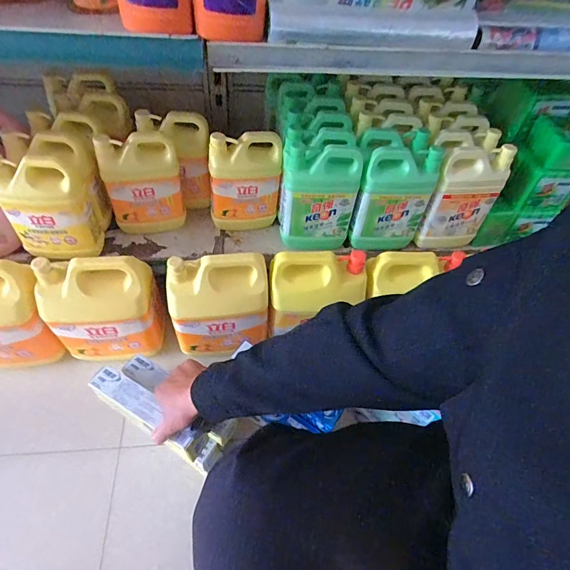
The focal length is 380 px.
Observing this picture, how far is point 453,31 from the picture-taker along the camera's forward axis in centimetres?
55.5

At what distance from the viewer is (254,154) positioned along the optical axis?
75.2 centimetres

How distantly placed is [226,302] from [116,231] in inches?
12.41

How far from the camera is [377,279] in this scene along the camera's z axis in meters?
0.756

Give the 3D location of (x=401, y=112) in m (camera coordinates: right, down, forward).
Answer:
(0.250, -0.368, 0.823)

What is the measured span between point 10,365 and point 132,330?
0.898 ft

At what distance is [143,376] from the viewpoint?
2.277 feet

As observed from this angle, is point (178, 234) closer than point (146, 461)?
No

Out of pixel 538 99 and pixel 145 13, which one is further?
pixel 538 99

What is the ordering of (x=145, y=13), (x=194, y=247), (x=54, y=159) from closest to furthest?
(x=145, y=13) < (x=54, y=159) < (x=194, y=247)

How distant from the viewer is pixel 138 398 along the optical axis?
62.4cm

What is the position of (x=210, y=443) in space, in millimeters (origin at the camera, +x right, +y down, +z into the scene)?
(-130, 277, 671)

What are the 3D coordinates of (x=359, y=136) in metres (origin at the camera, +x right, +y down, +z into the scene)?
(0.149, -0.298, 0.769)

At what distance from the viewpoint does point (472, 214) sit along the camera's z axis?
82.2 centimetres

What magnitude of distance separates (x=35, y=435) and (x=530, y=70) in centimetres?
108.1

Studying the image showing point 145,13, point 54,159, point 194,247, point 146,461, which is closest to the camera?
point 145,13

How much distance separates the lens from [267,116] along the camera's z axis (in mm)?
946

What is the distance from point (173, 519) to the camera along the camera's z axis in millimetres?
702

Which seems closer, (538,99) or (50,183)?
(50,183)

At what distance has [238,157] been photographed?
0.742 m

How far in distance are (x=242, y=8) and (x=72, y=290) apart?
52.1 centimetres

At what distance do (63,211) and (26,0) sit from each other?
12.18 inches

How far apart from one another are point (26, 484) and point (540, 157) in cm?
116.4
